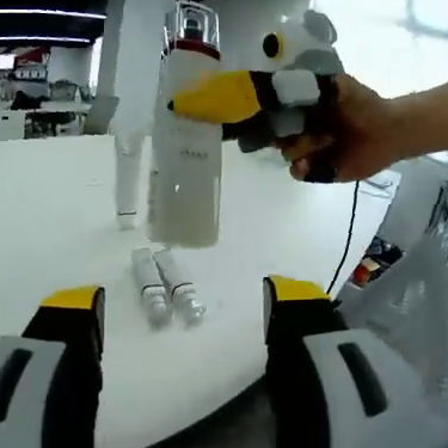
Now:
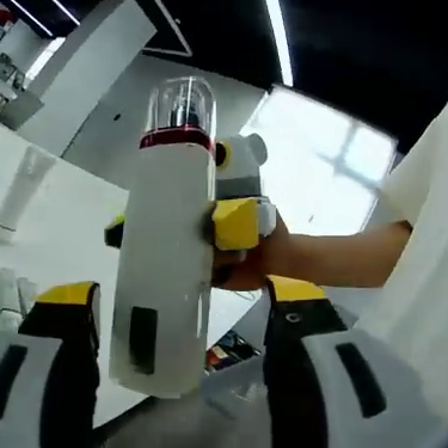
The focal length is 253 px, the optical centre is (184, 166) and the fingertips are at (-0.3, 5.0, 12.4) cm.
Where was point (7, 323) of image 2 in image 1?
[151, 299]
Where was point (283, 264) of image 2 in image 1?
[387, 136]
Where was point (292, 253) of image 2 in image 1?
[388, 121]
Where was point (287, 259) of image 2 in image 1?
[387, 129]
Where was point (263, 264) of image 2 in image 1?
[365, 145]
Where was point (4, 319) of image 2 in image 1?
[148, 296]
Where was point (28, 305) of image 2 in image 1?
[168, 273]
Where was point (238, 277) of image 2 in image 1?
[346, 168]
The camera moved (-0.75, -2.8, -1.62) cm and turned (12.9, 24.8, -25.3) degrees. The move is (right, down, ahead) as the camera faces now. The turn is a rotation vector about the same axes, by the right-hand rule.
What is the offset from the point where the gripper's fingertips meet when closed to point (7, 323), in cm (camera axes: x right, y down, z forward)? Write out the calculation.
In image 1: (151, 299)
Lens distortion: too large to triangulate
Depth by eye ~ 19.1 cm
Right of the camera ~ -20.1 cm
Down from the camera ~ 17.8 cm
Offset = (right, down, depth) - fingertips = (-20.1, 17.8, 19.1) - (-0.3, 5.0, 12.4) = (-19.8, 12.8, 6.7) cm
Between the fingers? no
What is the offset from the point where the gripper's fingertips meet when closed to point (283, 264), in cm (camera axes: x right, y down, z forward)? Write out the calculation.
In image 1: (387, 136)
Lens distortion: too large to triangulate
Depth by eye ~ 23.9 cm
Right of the camera ~ 10.5 cm
Down from the camera ~ 10.4 cm
Offset = (right, down, depth) - fingertips = (10.5, 10.4, 23.9) - (-0.3, 5.0, 12.4) = (10.8, 5.4, 11.5) cm
Between the fingers? no
